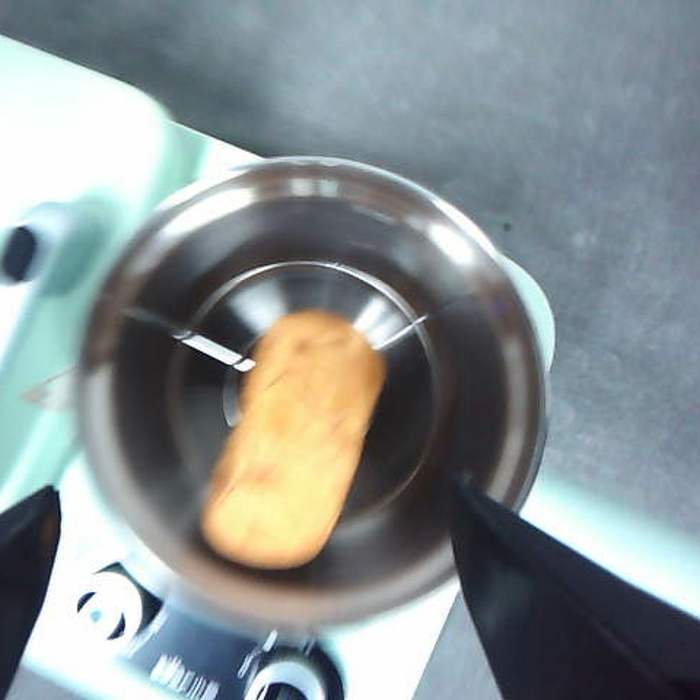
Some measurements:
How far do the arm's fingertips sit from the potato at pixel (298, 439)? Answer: approximately 8.8 centimetres
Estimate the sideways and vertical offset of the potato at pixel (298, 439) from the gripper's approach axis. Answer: 1.3 centimetres right; 3.1 centimetres down
